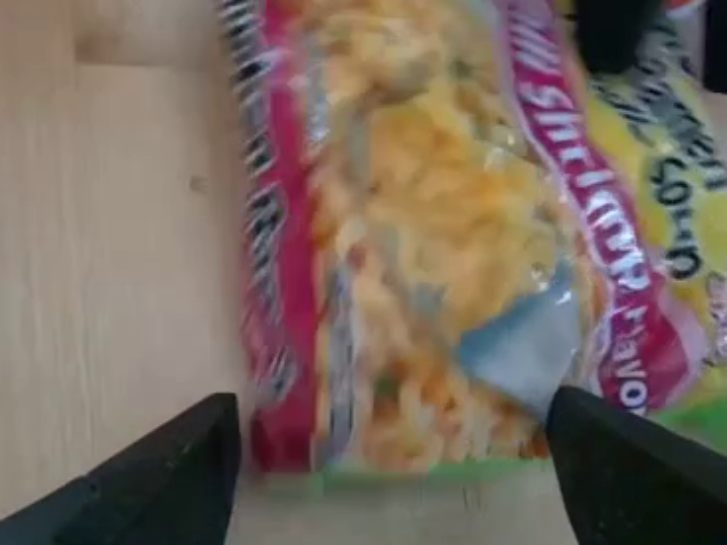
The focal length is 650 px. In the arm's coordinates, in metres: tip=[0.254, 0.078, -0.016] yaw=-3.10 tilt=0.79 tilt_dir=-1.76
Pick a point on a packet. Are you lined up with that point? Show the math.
Packet: pixel (494, 224)
Going straight down, the gripper lands at: (393, 430)
Gap right in the image ≈ 0.011 m
Gap up in the image ≈ 0.030 m
Image right, in the arm's axes = (cos(yaw), sin(yaw)) = (cos(-3.10), sin(-3.10)) = (-0.999, -0.042)
Image up, in the arm's axes = (-sin(yaw), cos(yaw)) = (0.042, -0.999)
Move = gap right · image right + gap up · image up = 0.011 · (-0.999, -0.042) + 0.030 · (0.042, -0.999) = (-0.010, -0.030) m
Goal = tip + move = (0.254, 0.078) + (-0.010, -0.030) = (0.244, 0.048) m
Distance to move = √((-0.010)² + (-0.030)²) = 0.032 m
Lined up (within 0.02 m)? 0.032 ≥ 0.02, so no
